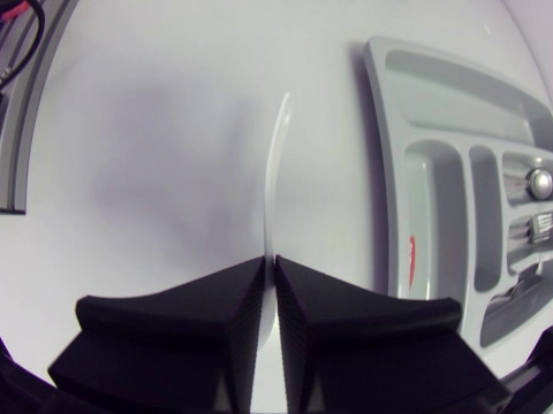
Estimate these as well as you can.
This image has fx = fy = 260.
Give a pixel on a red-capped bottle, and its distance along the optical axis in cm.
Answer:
This photo doesn't show any red-capped bottle.
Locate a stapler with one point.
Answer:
This photo doesn't show any stapler.
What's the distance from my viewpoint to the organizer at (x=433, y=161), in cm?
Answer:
18.9 cm.
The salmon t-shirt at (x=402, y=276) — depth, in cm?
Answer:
There isn't a salmon t-shirt in this view.
